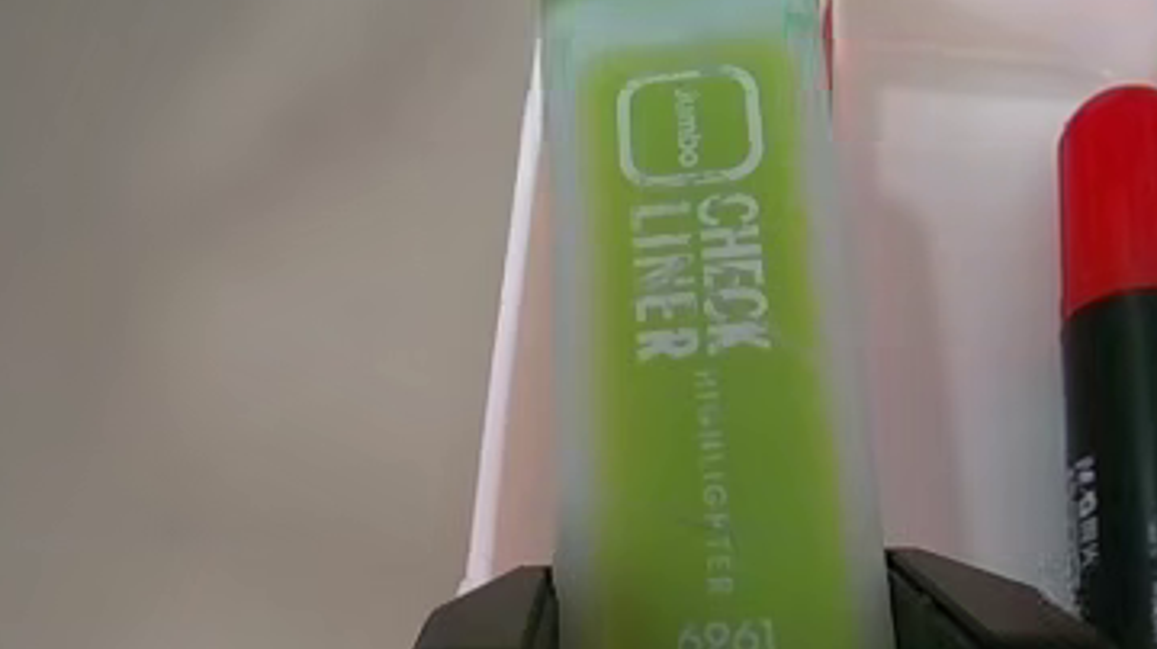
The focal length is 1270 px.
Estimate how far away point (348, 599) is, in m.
0.158
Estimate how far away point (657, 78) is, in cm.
10.9
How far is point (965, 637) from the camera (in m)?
0.079
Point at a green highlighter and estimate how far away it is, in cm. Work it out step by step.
Position in the image: (692, 342)
Edges: (555, 328), (841, 317)
Size in the image = √((841 − 555)² + (328 − 317)²) = 286 px
Physical size ≈ 2.3 cm
Distance from the camera = focal length × physical size ÷ size in the image = 1270 × 2.3 ÷ 286 = 10.2 cm
